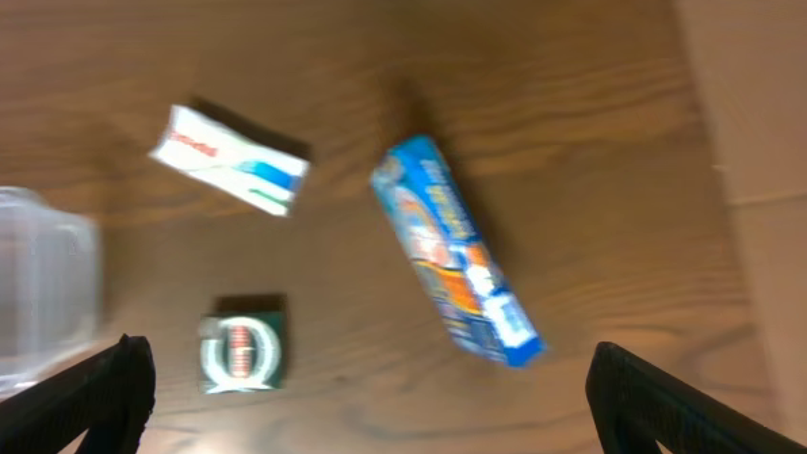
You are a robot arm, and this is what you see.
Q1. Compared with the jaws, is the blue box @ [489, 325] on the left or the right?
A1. right

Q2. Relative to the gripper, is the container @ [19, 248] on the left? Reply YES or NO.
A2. YES

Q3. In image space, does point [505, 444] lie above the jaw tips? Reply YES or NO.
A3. NO

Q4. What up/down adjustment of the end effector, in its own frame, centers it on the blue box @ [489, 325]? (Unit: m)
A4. down 0.122 meters

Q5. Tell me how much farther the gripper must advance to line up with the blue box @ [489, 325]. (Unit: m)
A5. 0.168 meters

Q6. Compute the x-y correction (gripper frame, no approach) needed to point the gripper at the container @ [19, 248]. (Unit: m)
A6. left 0.300 meters; down 0.110 meters

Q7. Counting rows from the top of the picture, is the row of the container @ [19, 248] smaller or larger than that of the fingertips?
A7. smaller

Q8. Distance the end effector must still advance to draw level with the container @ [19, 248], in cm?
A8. 25.0 centimeters

